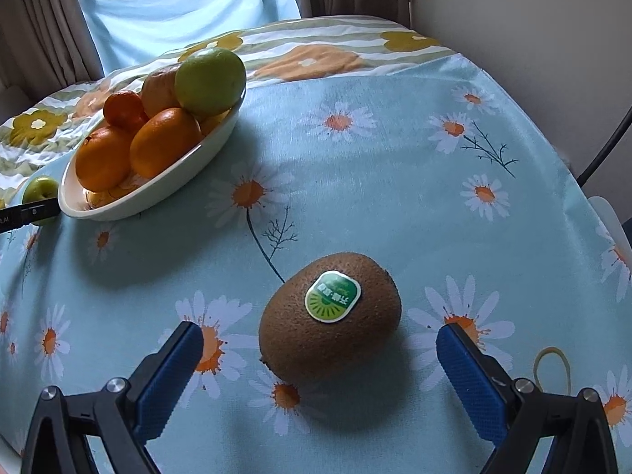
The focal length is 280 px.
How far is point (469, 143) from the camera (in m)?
0.193
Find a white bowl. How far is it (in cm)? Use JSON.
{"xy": [174, 175], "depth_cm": 15.8}
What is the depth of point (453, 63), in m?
0.263
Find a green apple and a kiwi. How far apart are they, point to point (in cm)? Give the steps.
Green apple: pixel (212, 78), depth: about 14.8 cm
Kiwi: pixel (303, 348), depth: about 9.9 cm
Difference across the image: about 16.0 cm
Depth difference = 14.8 - 9.9 = 4.9 cm
Straight-line distance = sqrt(difference across the image^2 + depth difference^2) = sqrt(16.0^2 + 4.9^2) = 16.7 cm
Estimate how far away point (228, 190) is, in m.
0.186
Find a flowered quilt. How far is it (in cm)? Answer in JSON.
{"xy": [419, 169], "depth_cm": 18.2}
